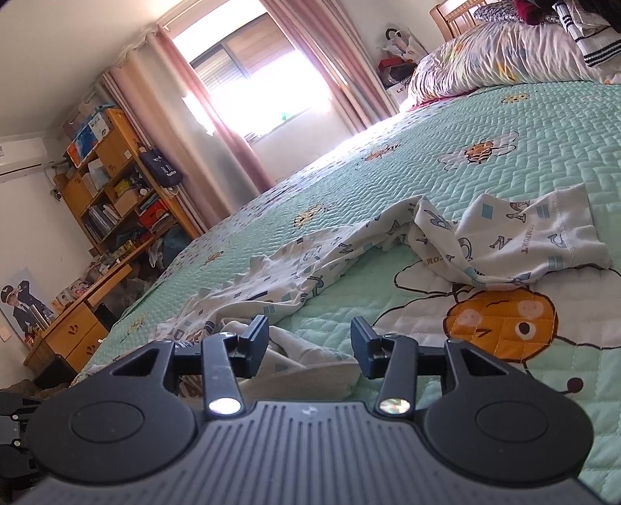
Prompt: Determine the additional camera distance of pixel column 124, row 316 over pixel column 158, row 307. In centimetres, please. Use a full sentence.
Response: The front-to-back separation from pixel column 158, row 307 back to pixel column 124, row 316 is 23.2cm.

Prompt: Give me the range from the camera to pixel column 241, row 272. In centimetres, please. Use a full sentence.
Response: The distance between the lens and pixel column 241, row 272 is 51.4cm.

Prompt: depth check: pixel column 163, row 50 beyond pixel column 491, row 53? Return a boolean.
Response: True

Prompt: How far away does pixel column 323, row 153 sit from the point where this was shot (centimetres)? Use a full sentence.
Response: From the lens, pixel column 323, row 153 is about 246.5cm away.

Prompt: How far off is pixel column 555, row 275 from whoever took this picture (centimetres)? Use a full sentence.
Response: The depth of pixel column 555, row 275 is 12.8cm.

